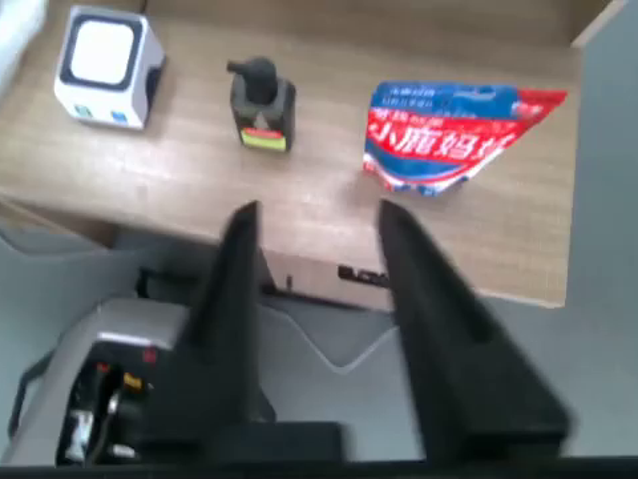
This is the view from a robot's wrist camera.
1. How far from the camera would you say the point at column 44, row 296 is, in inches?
44.8 inches
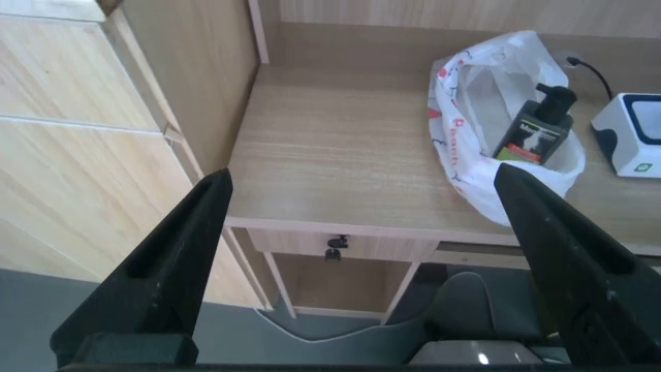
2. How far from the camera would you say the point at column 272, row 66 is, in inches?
24.7 inches
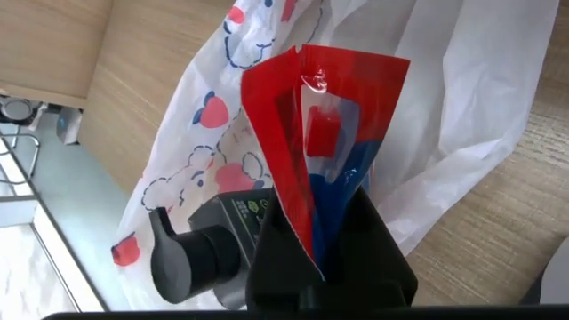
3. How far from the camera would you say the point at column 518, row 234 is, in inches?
6.6 inches
